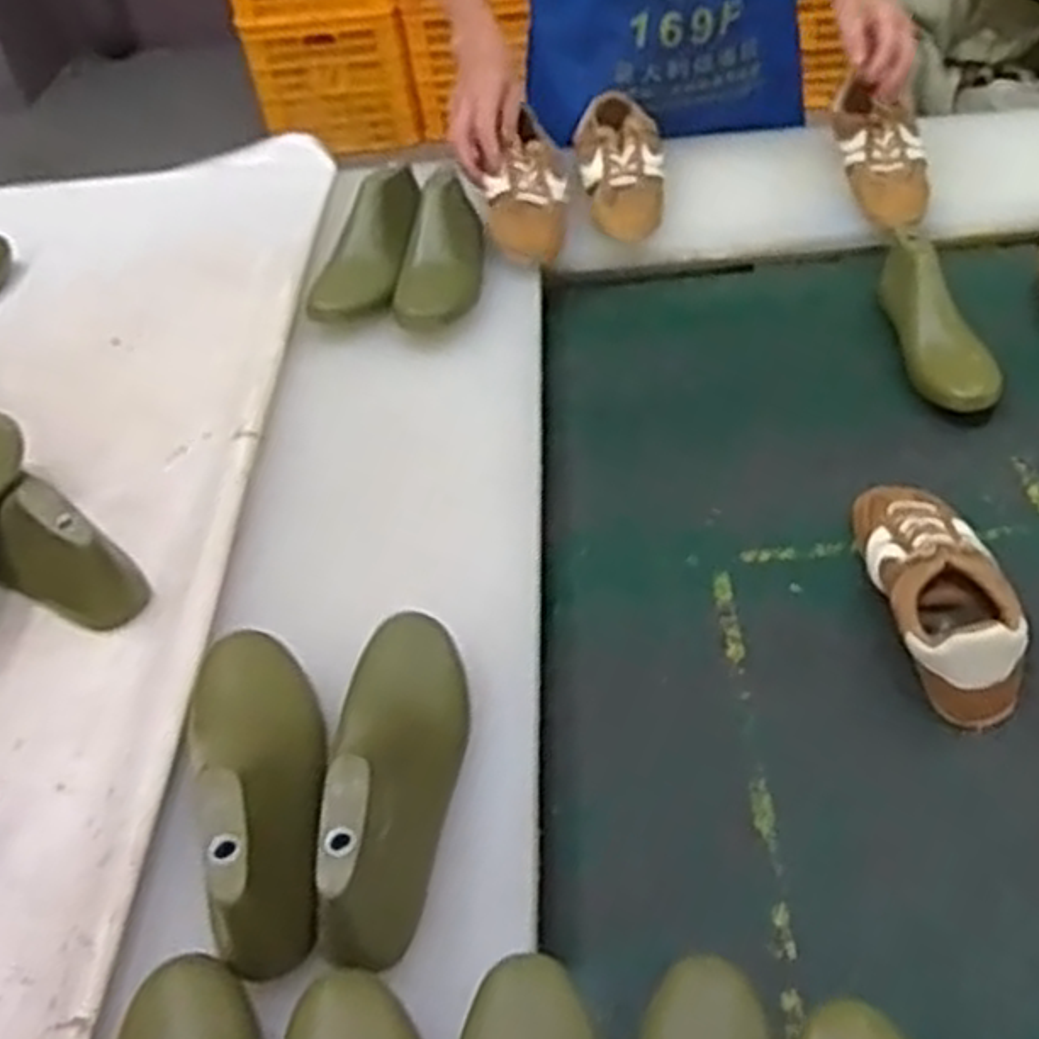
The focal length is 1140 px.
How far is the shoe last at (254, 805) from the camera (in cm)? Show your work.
Edge pixels: (254, 630), (254, 982)
Physical span ~ 21.1 cm
Span in the image = 982 - 630 = 352 px
Distance = focal length * physical span / span in the image = 1140 * 21.1 / 352 = 68.3 cm
